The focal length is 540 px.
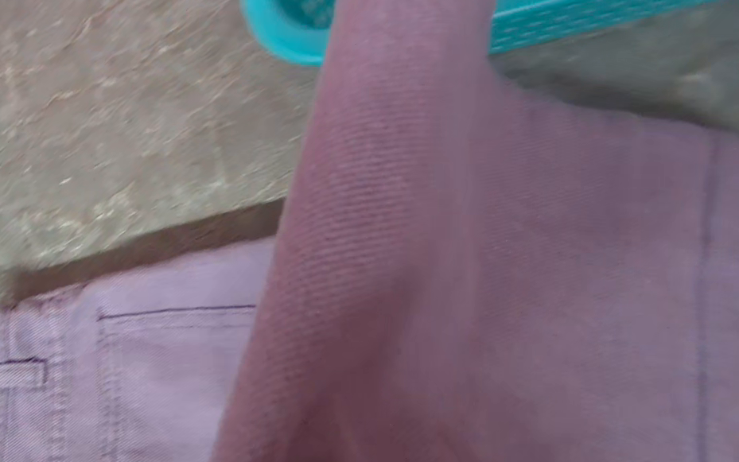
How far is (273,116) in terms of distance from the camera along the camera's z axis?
1.025 ft

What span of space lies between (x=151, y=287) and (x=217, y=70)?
133 mm

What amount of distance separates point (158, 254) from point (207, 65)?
0.115m

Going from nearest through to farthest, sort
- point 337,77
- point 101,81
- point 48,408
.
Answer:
point 337,77
point 48,408
point 101,81

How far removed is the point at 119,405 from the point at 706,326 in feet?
0.879

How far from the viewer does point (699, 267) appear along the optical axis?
277mm

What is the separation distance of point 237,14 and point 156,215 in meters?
0.129

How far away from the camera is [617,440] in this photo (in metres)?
0.251

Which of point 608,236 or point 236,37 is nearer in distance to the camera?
point 608,236

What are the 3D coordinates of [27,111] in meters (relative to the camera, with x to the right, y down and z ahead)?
(-0.233, -0.078, 0.321)

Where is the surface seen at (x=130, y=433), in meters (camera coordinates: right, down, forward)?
(-0.125, 0.101, 0.262)

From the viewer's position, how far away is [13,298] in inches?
11.68

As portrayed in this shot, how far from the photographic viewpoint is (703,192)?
286mm

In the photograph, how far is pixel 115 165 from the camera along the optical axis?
311 millimetres

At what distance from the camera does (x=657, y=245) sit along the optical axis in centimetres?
27.9

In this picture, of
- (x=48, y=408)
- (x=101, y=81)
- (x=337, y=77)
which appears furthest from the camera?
(x=101, y=81)

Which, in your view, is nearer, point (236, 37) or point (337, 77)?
point (337, 77)

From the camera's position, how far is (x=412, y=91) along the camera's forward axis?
4.03 inches

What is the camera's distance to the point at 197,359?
271 millimetres

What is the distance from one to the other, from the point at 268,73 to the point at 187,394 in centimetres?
17.9

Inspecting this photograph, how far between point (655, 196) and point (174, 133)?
24.5cm

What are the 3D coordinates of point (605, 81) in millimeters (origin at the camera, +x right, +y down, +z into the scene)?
(109, -69, 307)
